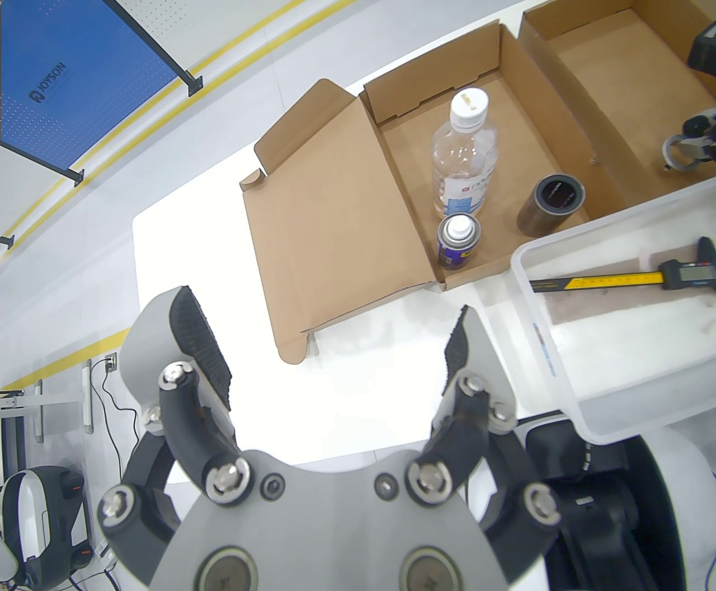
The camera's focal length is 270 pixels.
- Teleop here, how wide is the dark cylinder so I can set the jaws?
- 1.9 inches
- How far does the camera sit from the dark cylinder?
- 11.7 inches
